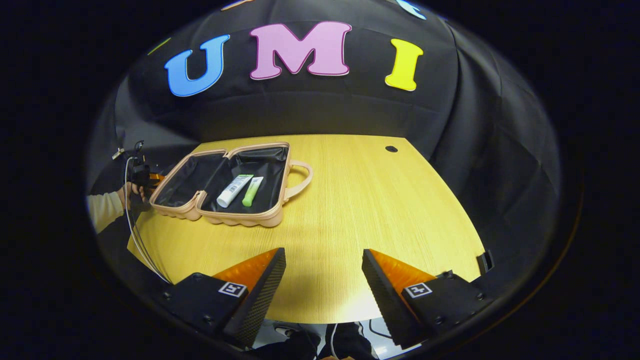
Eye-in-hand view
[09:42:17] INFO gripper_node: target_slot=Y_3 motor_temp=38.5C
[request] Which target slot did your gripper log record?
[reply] The log recorded the target slot as Y_3.
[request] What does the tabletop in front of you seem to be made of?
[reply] Light-coloured wood
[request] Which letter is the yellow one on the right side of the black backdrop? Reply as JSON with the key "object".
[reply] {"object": "letter I"}
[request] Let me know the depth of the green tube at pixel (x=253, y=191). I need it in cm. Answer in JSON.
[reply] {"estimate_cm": 41.7}
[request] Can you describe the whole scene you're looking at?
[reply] I'm looking through a wide, round view at a light wooden table with an open case on it, holding a couple of tubes. Black fabric hangs behind the table with big colourful letters on it, and a hand holds a device at the left. My two gripper fingers, black with orange parts, show at the bottom.
